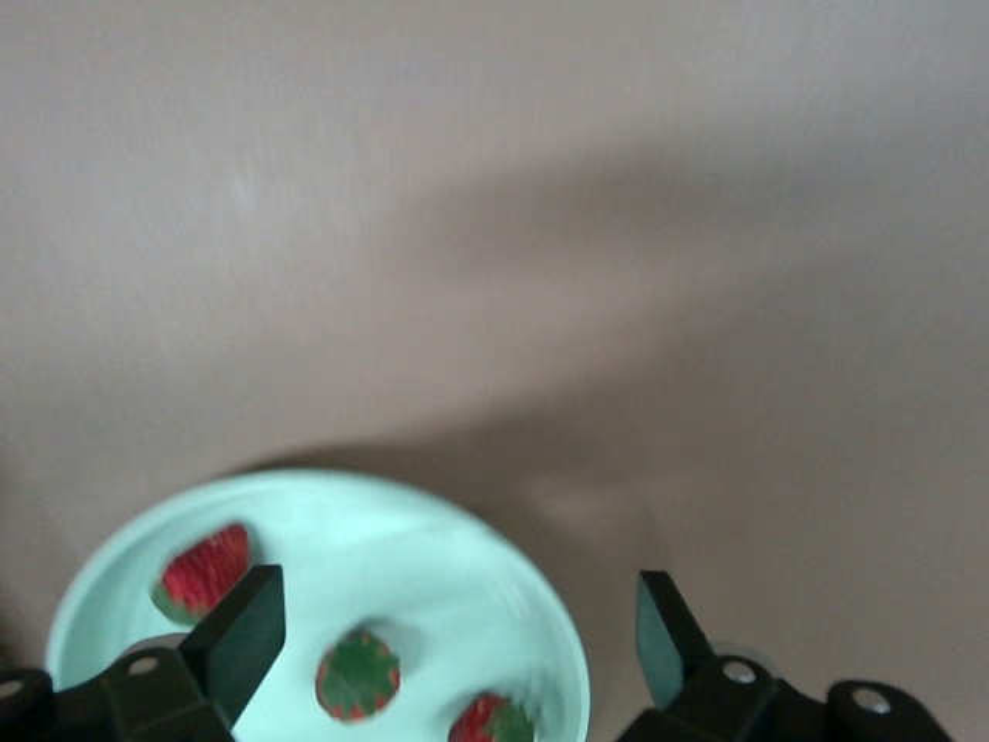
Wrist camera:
1. Tell me how far the end effector's fingertips are from the strawberry at pixel (201,575). Answer in a sentence.
The gap is 10.6cm.
2. can u tell if the plate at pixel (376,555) is left or right of gripper
Answer in a sentence.
The answer is left.
3. How far must you still advance to be level with the plate? Tell me briefly.
6.8cm from the fingertips.
